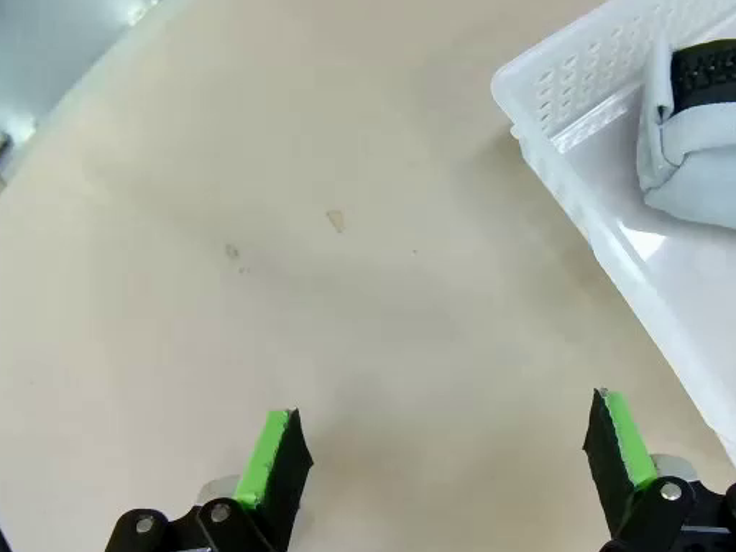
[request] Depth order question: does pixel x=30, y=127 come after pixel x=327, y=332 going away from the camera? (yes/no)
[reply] yes
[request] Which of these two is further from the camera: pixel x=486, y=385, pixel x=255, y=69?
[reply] pixel x=255, y=69
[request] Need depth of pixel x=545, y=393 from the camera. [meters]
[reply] 0.229
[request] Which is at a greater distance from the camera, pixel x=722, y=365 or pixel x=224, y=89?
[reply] pixel x=224, y=89
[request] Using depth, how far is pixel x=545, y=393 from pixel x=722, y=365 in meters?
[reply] 0.090
